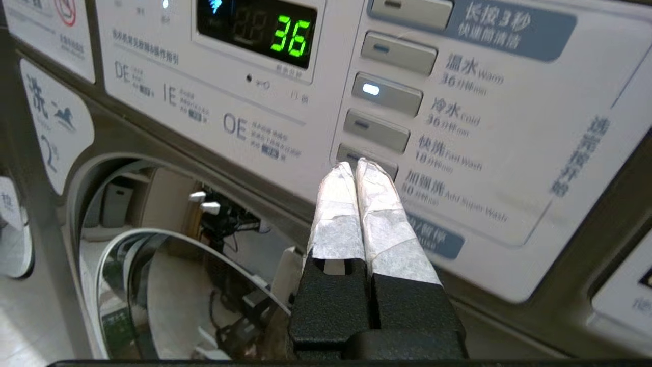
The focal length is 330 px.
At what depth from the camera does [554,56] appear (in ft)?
0.335

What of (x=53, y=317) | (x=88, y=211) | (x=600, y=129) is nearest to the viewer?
(x=600, y=129)

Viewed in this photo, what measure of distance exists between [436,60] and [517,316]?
11.3 centimetres

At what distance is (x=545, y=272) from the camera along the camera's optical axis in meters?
0.128

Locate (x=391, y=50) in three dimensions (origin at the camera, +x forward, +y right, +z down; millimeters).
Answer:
(125, 26, -51)

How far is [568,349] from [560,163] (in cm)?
8.2

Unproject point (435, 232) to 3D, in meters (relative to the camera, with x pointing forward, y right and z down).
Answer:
(0.145, 0.050, 0.022)

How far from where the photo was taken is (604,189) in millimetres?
109

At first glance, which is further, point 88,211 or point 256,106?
point 88,211

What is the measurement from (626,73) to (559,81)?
0.054 ft

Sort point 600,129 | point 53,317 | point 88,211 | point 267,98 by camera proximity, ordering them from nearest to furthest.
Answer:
point 600,129
point 267,98
point 88,211
point 53,317

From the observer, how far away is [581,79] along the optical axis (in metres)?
0.101

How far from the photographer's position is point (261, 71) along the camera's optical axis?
6.27 inches

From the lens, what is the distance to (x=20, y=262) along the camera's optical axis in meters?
0.610

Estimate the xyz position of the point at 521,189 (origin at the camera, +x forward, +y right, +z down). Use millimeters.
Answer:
(121, 74, 2)

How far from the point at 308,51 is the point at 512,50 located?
0.079 m

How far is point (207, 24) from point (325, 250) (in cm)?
13.9

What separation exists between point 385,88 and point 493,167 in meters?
0.052

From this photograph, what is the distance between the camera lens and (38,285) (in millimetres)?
631

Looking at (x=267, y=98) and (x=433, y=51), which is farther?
(x=267, y=98)

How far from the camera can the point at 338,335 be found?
6.7 cm

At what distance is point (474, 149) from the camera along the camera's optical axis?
0.407 feet

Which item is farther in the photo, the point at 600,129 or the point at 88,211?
the point at 88,211
